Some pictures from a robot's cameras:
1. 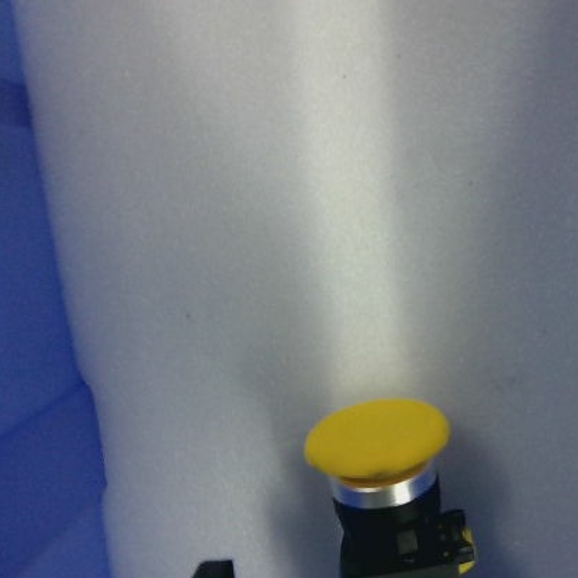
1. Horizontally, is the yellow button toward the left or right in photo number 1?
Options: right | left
right
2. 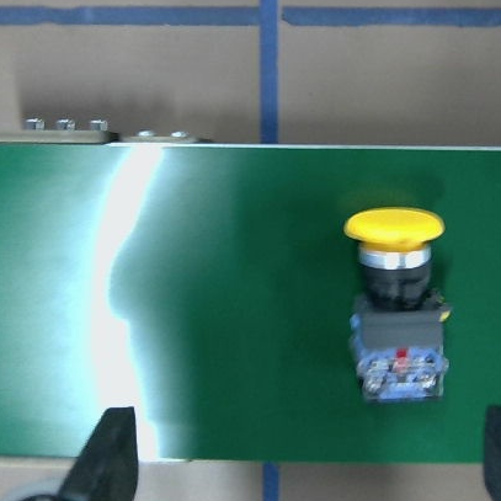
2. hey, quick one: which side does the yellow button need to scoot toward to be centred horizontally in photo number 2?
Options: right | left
left
